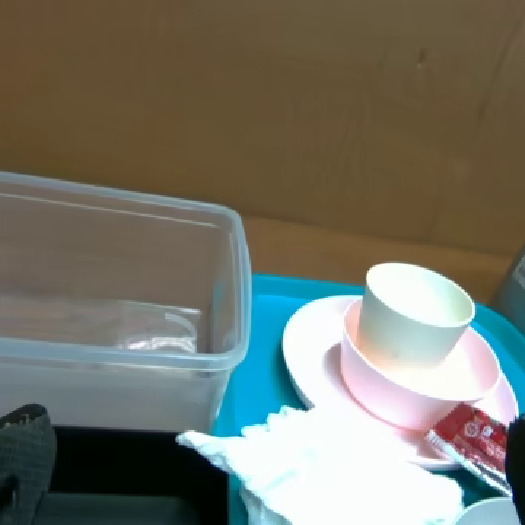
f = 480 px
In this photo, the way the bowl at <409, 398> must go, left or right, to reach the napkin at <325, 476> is left.
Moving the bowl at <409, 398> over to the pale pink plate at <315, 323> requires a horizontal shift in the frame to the left.
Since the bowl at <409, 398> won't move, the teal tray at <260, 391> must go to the right in the image to meet it.
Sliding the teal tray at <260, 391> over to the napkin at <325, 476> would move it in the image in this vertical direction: down.
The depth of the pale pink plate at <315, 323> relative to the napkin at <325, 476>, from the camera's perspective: farther.
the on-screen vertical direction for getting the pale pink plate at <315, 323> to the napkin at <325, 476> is down
